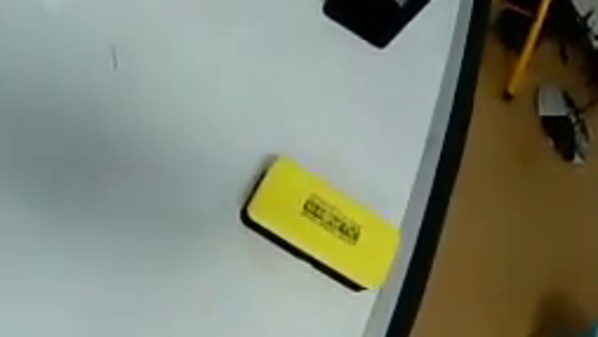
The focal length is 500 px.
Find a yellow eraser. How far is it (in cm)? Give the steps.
Location: (295, 210)
Opposite edges: (257, 186), (389, 265)
Size in the image = √((389 - 257)² + (265 - 186)²) = 154 px
Real size ≈ 10.8 cm
Distance = focal length × real size / size in the image = 500 × 10.8 / 154 = 35.1 cm
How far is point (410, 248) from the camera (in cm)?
38.0
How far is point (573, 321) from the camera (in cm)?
144.7
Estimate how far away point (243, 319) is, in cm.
31.1
